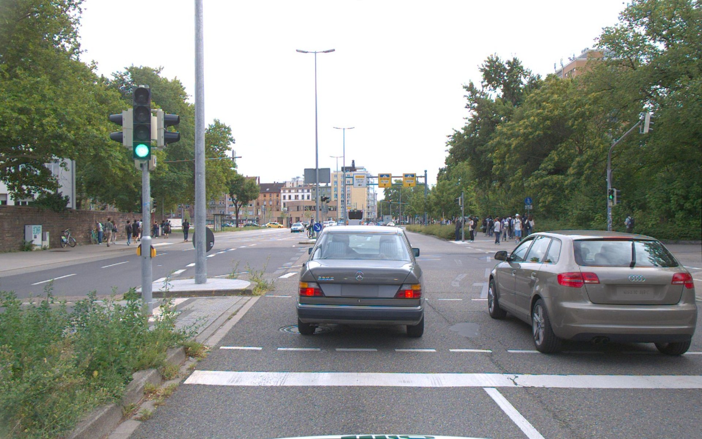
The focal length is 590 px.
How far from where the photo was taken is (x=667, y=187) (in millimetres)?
36062

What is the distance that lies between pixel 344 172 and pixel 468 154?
15366 mm

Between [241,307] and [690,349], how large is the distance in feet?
22.2

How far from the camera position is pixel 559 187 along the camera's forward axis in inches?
1730

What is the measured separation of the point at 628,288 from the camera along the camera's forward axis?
6275 mm

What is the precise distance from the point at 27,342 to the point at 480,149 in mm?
61226

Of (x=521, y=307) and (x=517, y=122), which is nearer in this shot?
(x=521, y=307)

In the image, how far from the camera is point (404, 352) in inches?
272

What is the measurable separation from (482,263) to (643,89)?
928 inches

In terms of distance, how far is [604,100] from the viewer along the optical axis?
37.4m

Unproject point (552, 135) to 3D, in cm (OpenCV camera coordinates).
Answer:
(1766, -692, 5318)

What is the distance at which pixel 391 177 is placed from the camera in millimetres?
77668

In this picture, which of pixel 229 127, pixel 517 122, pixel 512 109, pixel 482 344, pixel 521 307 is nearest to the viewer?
pixel 482 344

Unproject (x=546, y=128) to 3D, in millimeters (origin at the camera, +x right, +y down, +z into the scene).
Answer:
(14709, -6422, 45742)

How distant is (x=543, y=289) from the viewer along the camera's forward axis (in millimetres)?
7216

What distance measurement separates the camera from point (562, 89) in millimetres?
48412

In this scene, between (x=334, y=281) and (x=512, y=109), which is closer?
(x=334, y=281)

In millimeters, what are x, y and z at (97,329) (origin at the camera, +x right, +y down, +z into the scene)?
(-2387, 998, 5429)

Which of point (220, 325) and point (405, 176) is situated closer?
point (220, 325)

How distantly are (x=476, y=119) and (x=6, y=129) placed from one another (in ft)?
174

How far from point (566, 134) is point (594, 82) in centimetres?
702

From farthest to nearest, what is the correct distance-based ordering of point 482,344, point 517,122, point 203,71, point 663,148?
point 517,122 > point 663,148 > point 203,71 > point 482,344

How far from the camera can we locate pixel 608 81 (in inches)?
1494
